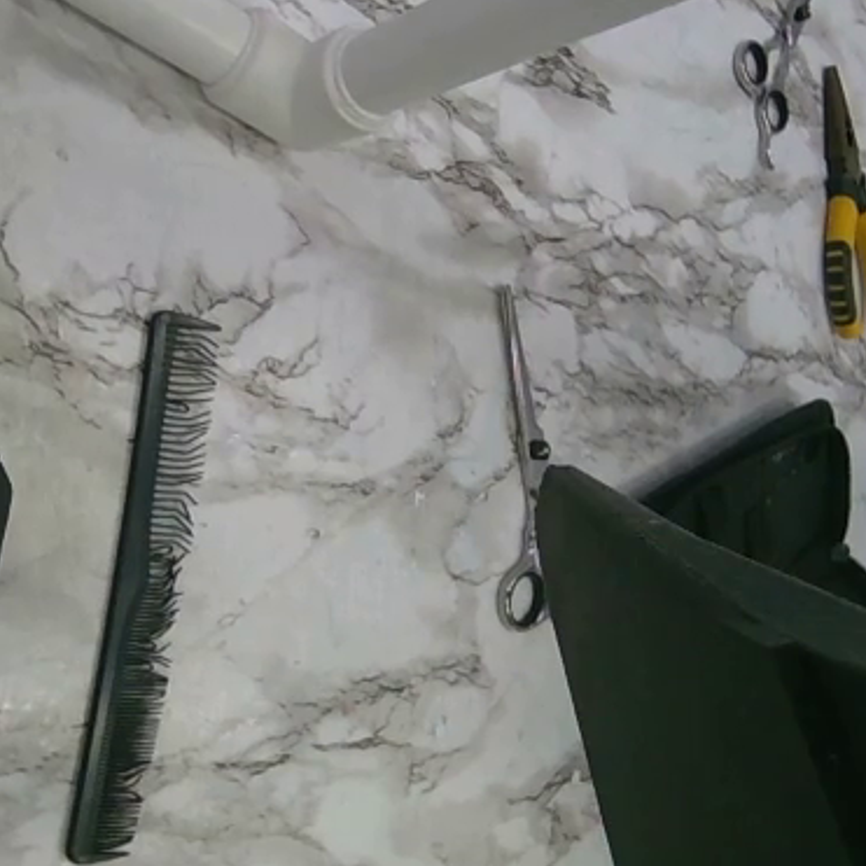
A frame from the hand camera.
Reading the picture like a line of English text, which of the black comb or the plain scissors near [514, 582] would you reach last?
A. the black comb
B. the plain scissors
B. the plain scissors
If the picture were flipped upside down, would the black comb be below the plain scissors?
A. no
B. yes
B. yes
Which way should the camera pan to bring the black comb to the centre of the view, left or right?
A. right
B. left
B. left
